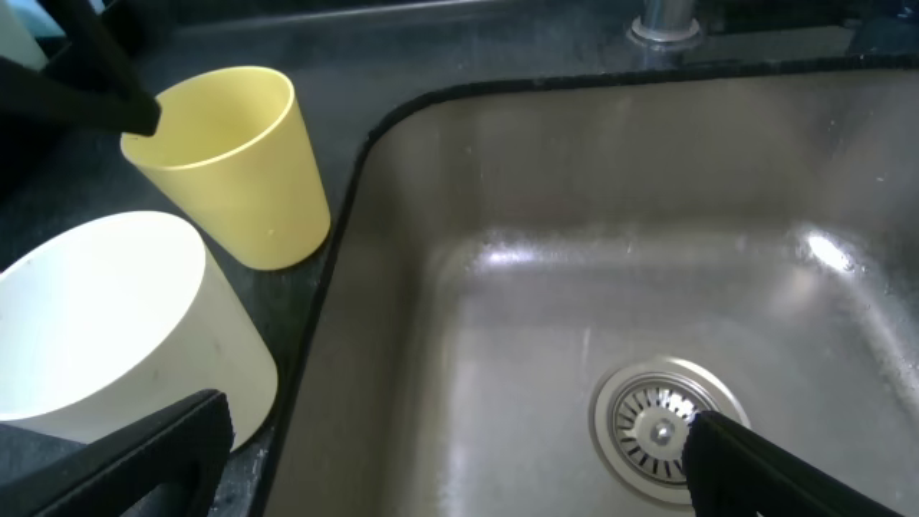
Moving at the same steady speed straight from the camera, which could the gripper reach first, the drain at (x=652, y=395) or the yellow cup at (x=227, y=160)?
the yellow cup
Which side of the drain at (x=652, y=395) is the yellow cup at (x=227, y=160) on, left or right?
left
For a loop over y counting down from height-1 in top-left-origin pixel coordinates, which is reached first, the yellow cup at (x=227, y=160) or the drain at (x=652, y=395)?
the drain
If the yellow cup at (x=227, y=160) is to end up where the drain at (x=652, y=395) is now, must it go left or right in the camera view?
right
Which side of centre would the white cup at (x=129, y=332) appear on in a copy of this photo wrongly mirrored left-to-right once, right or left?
right
